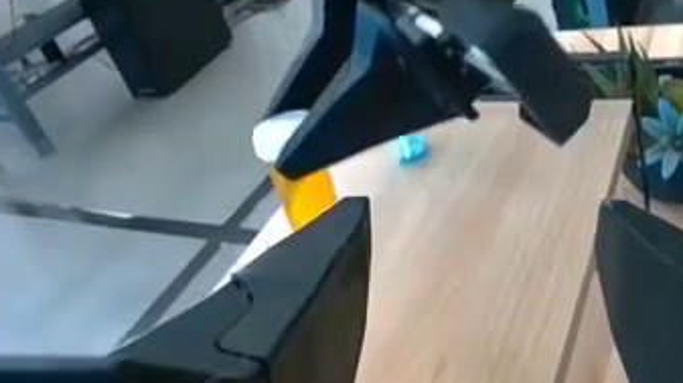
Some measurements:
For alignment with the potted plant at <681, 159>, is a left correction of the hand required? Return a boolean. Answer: False
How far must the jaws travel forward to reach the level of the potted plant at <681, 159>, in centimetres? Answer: 33.2
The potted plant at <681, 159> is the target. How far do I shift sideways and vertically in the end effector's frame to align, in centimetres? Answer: 16.3 right and 13.1 down
